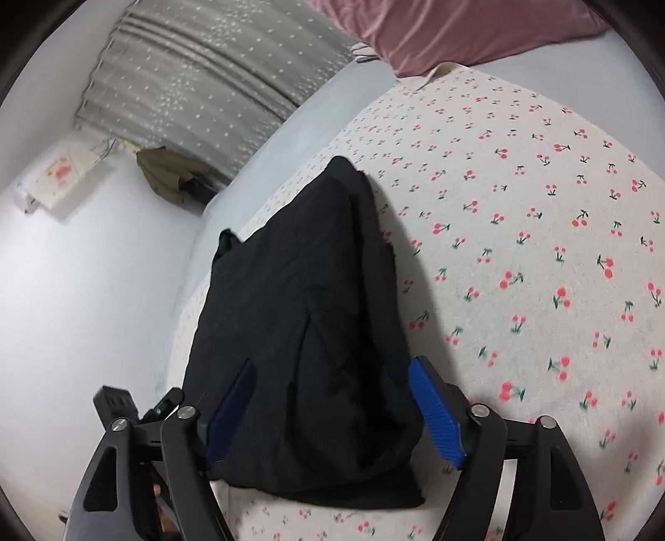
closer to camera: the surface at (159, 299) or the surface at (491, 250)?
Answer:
The surface at (159, 299) and the surface at (491, 250) differ in depth, and the closer of them is the surface at (491, 250).
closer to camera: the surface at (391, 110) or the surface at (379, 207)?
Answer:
The surface at (391, 110) and the surface at (379, 207) differ in depth, and the closer of them is the surface at (379, 207).
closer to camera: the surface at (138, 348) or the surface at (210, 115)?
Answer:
The surface at (138, 348) and the surface at (210, 115) differ in depth, and the closer of them is the surface at (138, 348).
